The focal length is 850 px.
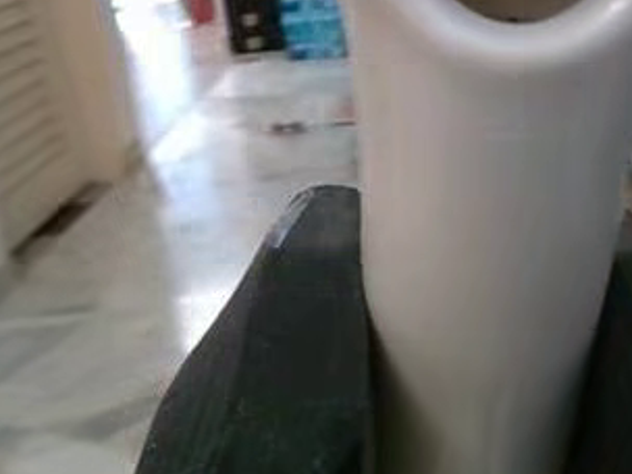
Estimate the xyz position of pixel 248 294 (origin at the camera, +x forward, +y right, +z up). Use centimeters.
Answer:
(7.4, -0.6, -0.5)

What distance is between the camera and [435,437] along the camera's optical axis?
73 millimetres

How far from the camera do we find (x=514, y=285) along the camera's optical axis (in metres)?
0.063

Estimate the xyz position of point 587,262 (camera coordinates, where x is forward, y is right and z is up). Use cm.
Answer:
(6.5, 2.1, -0.2)

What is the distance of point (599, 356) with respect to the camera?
0.072 meters

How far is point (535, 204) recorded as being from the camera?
0.196ft

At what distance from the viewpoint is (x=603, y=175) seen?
0.200 ft

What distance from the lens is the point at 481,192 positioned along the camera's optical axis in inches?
2.34

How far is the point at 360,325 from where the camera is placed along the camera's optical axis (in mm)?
67

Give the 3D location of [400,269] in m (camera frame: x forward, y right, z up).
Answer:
(0.066, 0.007, -0.002)

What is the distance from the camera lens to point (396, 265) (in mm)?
66

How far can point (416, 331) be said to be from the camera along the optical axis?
0.068 metres
